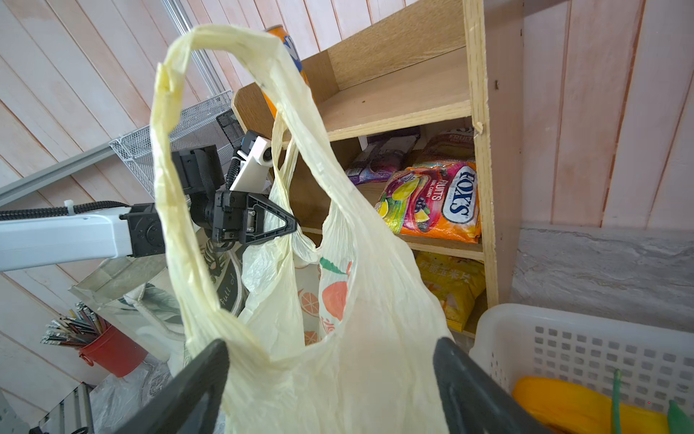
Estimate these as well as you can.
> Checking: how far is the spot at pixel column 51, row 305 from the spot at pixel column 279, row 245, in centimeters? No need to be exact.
~69cm
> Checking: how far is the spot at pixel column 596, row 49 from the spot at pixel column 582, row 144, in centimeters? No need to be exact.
~13cm
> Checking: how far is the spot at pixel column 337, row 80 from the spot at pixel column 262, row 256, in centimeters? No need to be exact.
~39cm
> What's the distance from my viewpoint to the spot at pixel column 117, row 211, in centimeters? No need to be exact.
~32cm
